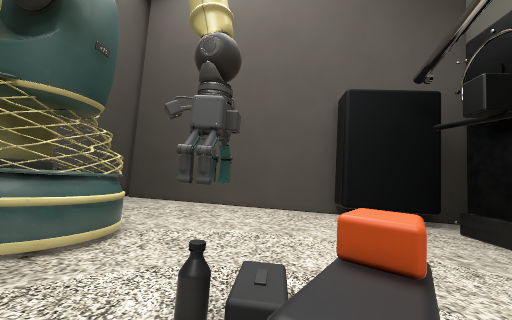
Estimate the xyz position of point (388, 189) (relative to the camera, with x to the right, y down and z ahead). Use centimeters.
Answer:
(90.8, 20.2, 151.4)

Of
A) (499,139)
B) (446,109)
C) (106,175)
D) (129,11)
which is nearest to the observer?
(106,175)

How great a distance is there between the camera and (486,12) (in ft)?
5.356

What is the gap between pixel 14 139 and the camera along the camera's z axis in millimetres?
767

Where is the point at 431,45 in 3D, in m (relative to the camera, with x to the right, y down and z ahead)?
(1.450, -0.946, 1.825)

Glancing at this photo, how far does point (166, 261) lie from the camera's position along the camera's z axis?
60.7cm

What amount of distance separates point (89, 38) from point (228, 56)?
667mm

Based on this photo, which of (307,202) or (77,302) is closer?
(77,302)

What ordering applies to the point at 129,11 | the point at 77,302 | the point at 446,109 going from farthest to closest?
the point at 129,11 > the point at 446,109 > the point at 77,302

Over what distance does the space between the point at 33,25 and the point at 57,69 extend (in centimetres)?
15.4

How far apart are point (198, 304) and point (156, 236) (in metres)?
0.569

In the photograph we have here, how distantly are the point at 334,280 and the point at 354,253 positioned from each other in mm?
70

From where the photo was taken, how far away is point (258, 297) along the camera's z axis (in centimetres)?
35.3

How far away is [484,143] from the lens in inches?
47.31

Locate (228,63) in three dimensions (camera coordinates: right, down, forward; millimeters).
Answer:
(-48, -167, 382)

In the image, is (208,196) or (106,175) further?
(208,196)

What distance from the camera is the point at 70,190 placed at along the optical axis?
64.8 cm

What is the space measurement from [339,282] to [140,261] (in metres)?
0.546

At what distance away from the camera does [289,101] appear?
190.5 centimetres

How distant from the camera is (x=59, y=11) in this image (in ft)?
2.225

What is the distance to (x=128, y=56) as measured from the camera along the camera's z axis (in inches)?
76.76

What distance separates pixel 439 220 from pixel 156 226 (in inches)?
78.57

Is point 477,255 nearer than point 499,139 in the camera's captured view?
Yes
